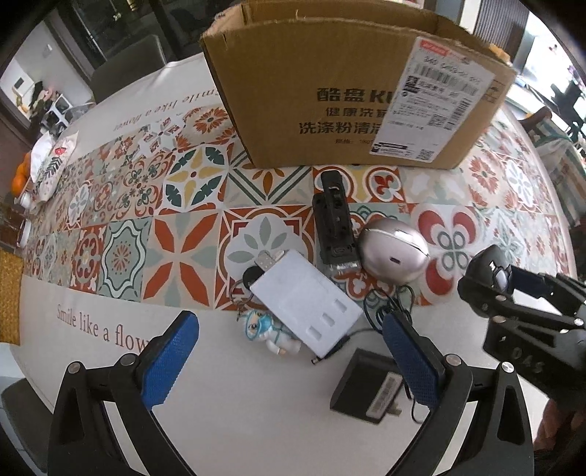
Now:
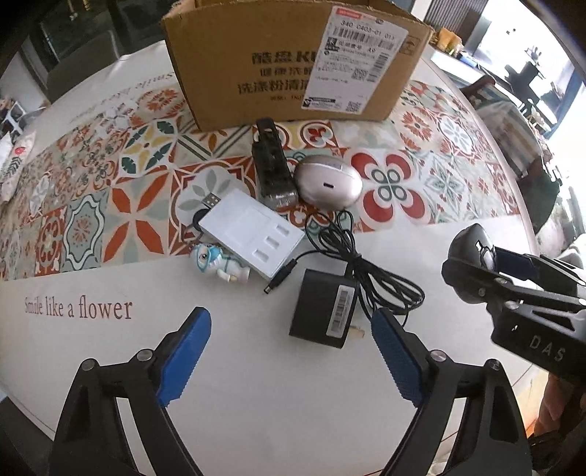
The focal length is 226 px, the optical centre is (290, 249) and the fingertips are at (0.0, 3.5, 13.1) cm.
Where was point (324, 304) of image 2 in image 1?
[370, 386]
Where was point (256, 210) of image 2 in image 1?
[314, 279]
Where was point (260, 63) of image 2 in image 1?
[327, 101]
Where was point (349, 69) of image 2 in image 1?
[427, 115]
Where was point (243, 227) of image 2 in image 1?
[299, 299]
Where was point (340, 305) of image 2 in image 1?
[385, 390]
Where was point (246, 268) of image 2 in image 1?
[297, 342]
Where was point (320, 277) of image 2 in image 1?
[371, 361]
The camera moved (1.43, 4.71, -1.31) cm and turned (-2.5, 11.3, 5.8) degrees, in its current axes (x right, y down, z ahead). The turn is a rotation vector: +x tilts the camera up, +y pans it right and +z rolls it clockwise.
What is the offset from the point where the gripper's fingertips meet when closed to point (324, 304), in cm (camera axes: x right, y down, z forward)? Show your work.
In image 1: (370, 386)
Lens distortion: too large to triangulate
Estimated depth ~ 15.3 cm
Right of the camera ~ 2.4 cm
Down from the camera ~ 3.9 cm
Offset = (right, down, depth) - fingertips = (2.4, 3.9, 15.3) - (0.0, 3.5, 13.1) = (2.4, 0.4, 2.2) cm
Between the fingers? no
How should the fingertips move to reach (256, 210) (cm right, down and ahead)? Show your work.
In image 1: (314, 279)
Lens distortion: small
Without the rotation = (314, 279) rotated by (2.5, -11.3, -5.8) degrees = (272, 269)
Parallax in y = 269 - 210 = 59 px
Pixels from centre = 269 - 249 = 20 px
Depth = (focal length * move down - pixels from centre * move ahead) / parallax = (226 * 4.71 - 20 * (-1.31)) / 59 = (1064.46 - (-26.2)) / 59 = 1090.66 / 59 = 18.5 cm
Right of the camera = (x - centre x) * depth / focal length = (256 - 290) * 18.5 / 226 = -2.8 cm
Down from the camera = (y - centre y) * depth / focal length = (210 - 249) * 18.5 / 226 = -3.2 cm
Offset = (right, down, depth) - fingertips = (-2.8, -3.2, 18.5) - (0.0, 3.5, 13.1) = (-2.8, -6.7, 5.4) cm
Between the fingers? no
